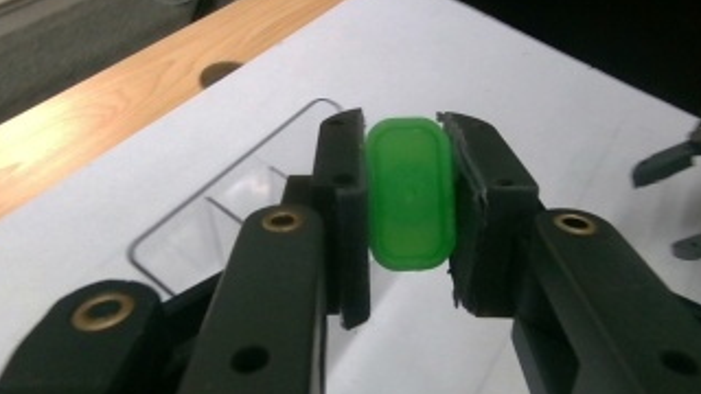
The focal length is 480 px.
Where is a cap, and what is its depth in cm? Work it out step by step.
Pixel: (410, 191)
Endpoints: (407, 119), (415, 270)
Size in pixels = √((415 - 407)² + (270 - 119)²) = 151 px
Actual size ≈ 3.2 cm
Distance from the camera = focal length · actual size / size in pixels = 480 · 3.2 / 151 = 10.2 cm
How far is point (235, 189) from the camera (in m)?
0.336
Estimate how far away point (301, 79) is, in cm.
41.8
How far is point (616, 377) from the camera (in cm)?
5.4
